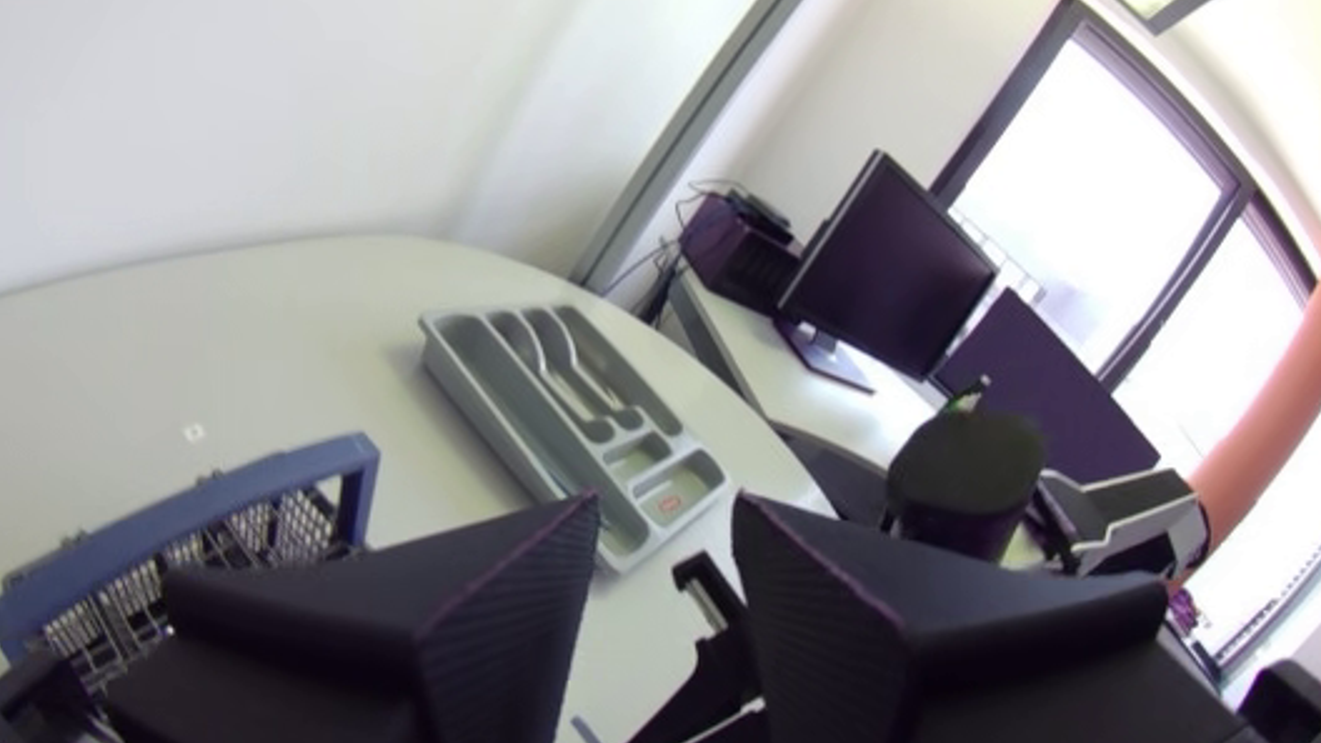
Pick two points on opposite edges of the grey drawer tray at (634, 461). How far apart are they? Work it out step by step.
Physical span ~ 35.4 cm
Edge pixels: (474, 311), (673, 532)
Span in the image = sqrt((673 - 474)**2 + (532 - 311)**2) = 297 px
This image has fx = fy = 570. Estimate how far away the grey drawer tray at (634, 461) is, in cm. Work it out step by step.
Depth = focal length * physical span / span in the image = 570 * 35.4 / 297 = 67.9 cm
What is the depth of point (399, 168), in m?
0.756
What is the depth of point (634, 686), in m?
0.447
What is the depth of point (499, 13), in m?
0.683
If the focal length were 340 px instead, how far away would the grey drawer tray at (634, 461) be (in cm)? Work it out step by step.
Depth = focal length * physical span / span in the image = 340 * 35.4 / 297 = 40.5 cm
